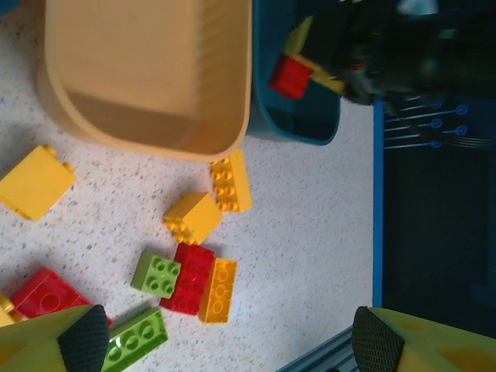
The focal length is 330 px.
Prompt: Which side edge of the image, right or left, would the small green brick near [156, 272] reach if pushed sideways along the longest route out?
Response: right

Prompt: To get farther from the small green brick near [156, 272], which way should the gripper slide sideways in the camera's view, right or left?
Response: right

